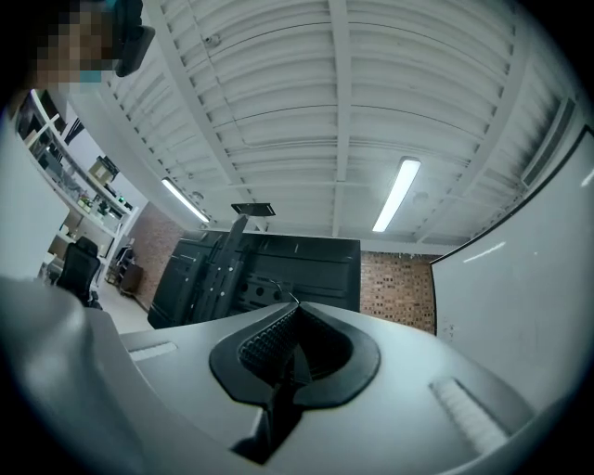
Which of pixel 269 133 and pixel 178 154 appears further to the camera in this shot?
pixel 178 154

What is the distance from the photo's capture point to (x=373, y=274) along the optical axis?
2.152 m

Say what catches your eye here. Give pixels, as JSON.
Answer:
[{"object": "cable", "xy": [292, 296]}]

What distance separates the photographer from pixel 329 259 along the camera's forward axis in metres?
0.573

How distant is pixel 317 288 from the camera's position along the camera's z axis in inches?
20.10

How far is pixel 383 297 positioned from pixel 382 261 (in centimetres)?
62.5

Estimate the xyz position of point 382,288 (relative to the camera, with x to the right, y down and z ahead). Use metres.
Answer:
(1.376, 0.867, 2.008)

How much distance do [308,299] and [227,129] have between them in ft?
6.168

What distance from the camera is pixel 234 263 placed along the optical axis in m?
0.481

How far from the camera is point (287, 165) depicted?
1.672 meters

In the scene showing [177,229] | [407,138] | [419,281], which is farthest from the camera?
[177,229]

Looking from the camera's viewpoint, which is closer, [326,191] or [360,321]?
[360,321]

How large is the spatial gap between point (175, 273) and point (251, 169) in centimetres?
161.3

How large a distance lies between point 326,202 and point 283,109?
1.403 meters

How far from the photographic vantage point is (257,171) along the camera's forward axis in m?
1.823

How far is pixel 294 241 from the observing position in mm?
660

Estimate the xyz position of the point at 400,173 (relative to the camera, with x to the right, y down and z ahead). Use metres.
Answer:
(0.901, -0.542, 1.020)

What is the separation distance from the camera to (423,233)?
2.110 m
